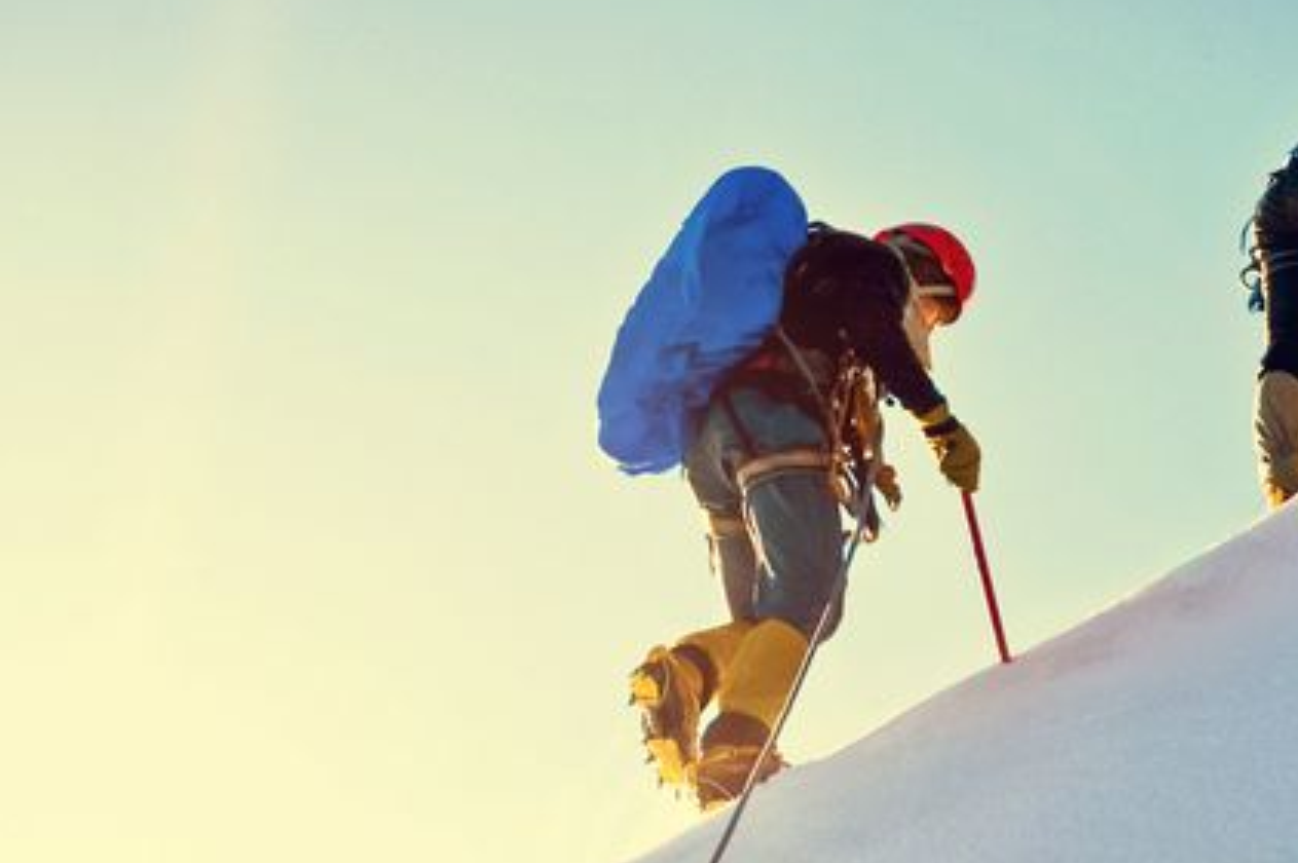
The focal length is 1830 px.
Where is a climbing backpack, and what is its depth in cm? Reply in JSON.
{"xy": [698, 315], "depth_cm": 400.7}
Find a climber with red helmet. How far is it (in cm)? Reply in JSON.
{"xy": [800, 485], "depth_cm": 400.9}
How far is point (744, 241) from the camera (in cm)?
398.5
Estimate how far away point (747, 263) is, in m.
3.980
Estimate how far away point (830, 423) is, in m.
4.087
